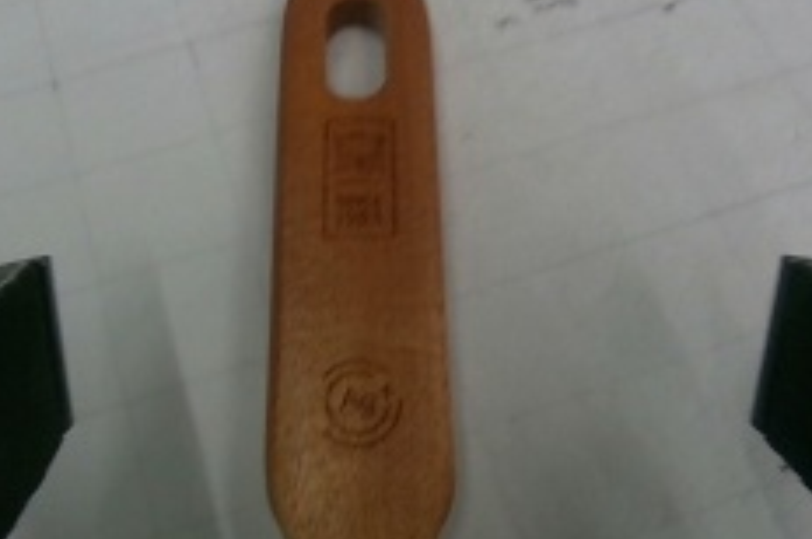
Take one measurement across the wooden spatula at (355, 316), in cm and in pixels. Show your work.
Real span ≈ 2.3 cm
Endpoints: (274, 316), (442, 316)
Span in the image = 442 − 274 = 168 px
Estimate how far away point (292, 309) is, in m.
0.10
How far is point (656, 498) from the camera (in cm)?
10.2
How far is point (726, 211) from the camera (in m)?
0.12
